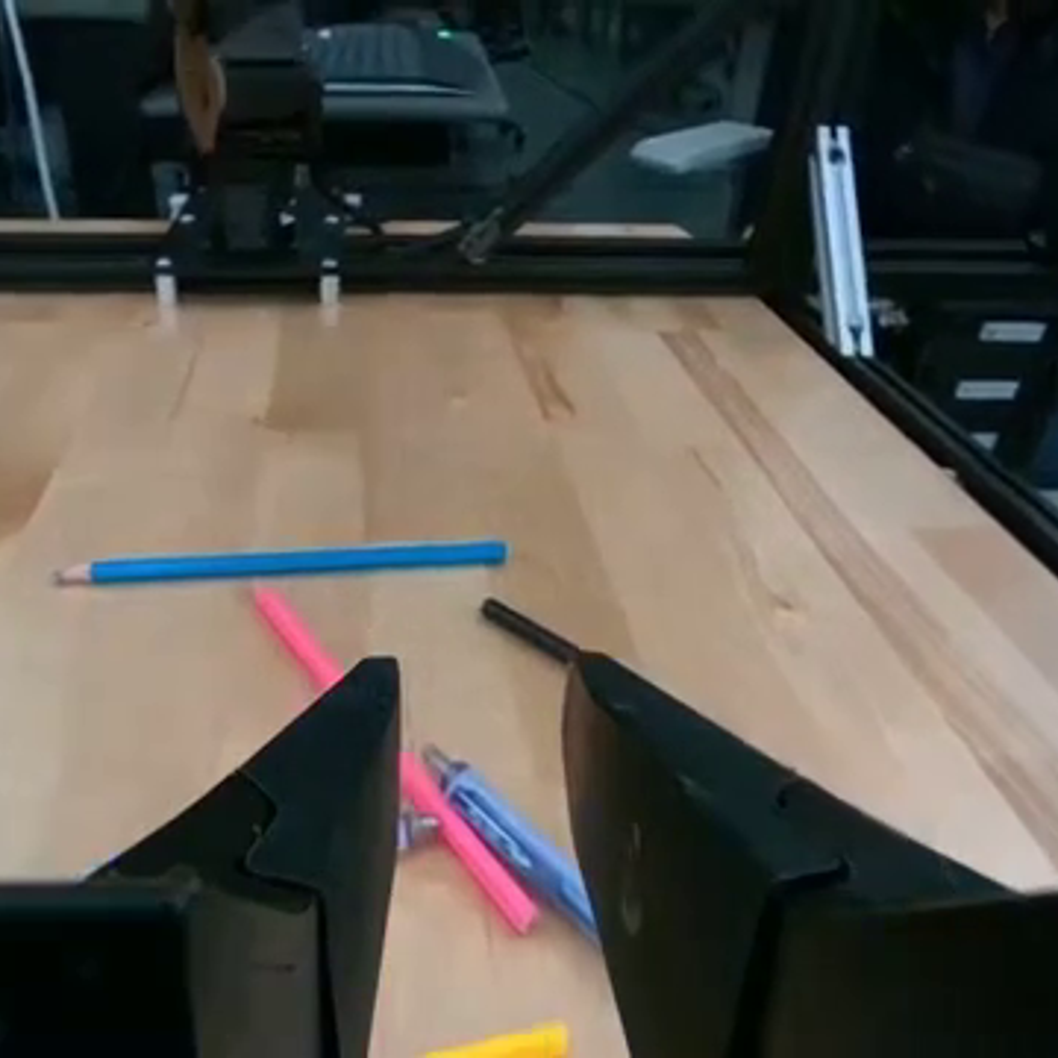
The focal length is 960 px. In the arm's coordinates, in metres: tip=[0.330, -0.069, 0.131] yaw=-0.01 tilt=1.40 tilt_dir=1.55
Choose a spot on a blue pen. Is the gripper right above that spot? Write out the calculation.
Blue pen: at (524, 850)
Going straight down, the gripper lands: below the picture
Gap right in the picture ≈ 0.027 m
Gap up in the picture ≈ 0.090 m
Picture right, in the arm's axes = (cos(yaw), sin(yaw)) = (cos(-0.01), sin(-0.01)) = (1.000, -0.010)
Picture up, in the arm's axes = (-sin(yaw), cos(yaw)) = (0.010, 1.000)
Move = gap right × picture right + gap up × picture up = 0.027 × (1.000, -0.010) + 0.090 × (0.010, 1.000) = (0.028, 0.090) m
Goal = tip + move = (0.330, -0.069) + (0.028, 0.090) = (0.358, 0.021) m
Length of the move = √(0.028² + 0.090²) = 0.094 m
Lined up (within 0.02 m)? 0.094 ≥ 0.02, so no
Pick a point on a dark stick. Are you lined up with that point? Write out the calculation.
Dark stick: at (498, 612)
Going straight down, the gripper lands: below the picture
Gap right in the picture ≈ 0.029 m
Gap up in the picture ≈ 0.197 m
Picture right, in the arm's axes = (cos(yaw), sin(yaw)) = (cos(-0.01), sin(-0.01)) = (1.000, -0.010)
Picture up, in the arm's axes = (-sin(yaw), cos(yaw)) = (0.010, 1.000)
Move = gap right × picture right + gap up × picture up = 0.029 × (1.000, -0.010) + 0.197 × (0.010, 1.000) = (0.031, 0.197) m
Goal = tip + move = (0.330, -0.069) + (0.031, 0.197) = (0.361, 0.128) m
Length of the move = √(0.031² + 0.197²) = 0.199 m
Lined up (within 0.02 m)? 0.199 ≥ 0.02, so no
